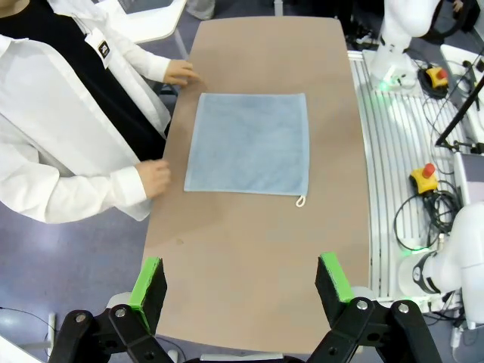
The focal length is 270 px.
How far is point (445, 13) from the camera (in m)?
1.944
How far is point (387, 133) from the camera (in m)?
0.893
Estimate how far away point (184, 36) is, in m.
2.291
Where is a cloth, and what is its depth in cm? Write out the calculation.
Location: (251, 139)
Edges: (192, 140), (309, 145)
Span in the image = √((309 - 192)² + (145 - 140)²) = 117 px
Physical span ≈ 35.0 cm
Distance = focal length × physical span / span in the image = 270 × 35.0 / 117 = 80.8 cm
